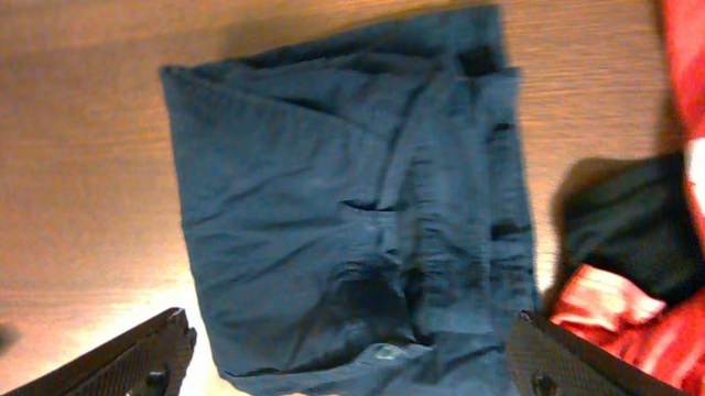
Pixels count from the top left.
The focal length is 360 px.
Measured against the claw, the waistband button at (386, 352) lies right.
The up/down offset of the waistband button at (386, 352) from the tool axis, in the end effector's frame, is 4.4 in down.
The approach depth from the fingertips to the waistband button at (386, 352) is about 3.7 in.
